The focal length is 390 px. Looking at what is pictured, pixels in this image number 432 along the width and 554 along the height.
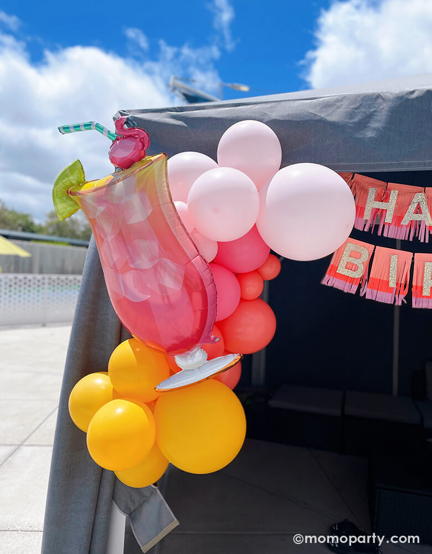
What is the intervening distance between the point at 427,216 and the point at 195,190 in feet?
3.24

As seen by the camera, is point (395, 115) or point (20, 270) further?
point (20, 270)

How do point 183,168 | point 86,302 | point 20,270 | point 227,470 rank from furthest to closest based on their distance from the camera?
point 20,270 → point 227,470 → point 86,302 → point 183,168

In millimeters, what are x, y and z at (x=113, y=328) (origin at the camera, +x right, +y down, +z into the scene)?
(-479, 242, 1821)

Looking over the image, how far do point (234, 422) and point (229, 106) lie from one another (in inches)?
55.4

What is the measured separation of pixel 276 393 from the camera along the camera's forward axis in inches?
136

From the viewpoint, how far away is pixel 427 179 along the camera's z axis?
2.32 meters

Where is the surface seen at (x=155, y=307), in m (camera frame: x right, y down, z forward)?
(-0.20, 0.10, 1.29)

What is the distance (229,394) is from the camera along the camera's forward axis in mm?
1385

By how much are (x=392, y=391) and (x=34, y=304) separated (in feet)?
25.9

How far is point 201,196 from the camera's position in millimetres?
1326

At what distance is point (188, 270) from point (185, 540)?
170cm

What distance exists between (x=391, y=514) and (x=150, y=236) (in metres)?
2.01

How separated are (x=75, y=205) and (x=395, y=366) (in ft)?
10.2

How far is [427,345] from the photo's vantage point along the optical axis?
3426mm

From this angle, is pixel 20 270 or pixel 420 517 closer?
pixel 420 517

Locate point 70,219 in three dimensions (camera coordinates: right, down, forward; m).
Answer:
(-16.92, -6.67, 45.41)

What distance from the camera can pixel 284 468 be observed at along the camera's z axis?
2.93m

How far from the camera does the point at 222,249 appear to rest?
1.55 meters

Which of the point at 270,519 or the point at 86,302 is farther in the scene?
the point at 270,519

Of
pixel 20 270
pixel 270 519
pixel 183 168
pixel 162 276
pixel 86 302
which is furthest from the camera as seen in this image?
pixel 20 270

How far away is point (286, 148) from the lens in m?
1.67

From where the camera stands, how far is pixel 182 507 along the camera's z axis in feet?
7.95
